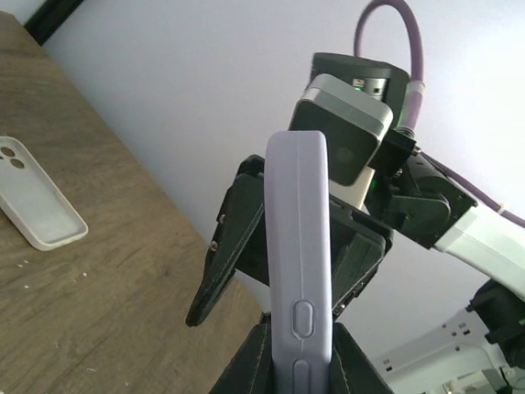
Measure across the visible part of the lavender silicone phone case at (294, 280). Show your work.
Real span ≈ 1.3 cm
Opposite edges: (270, 281), (331, 280)
Apparent span = √((331 - 270)² + (281 - 280)²) = 61 px
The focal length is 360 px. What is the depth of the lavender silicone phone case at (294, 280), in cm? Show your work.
Depth = focal length × real span / apparent span = 360 × 1.3 / 61 = 7.7 cm
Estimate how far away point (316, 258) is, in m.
0.07
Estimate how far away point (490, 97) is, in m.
0.64
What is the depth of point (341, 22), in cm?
63.8
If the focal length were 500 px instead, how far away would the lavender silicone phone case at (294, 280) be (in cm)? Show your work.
Depth = focal length × real span / apparent span = 500 × 1.3 / 61 = 10.7 cm
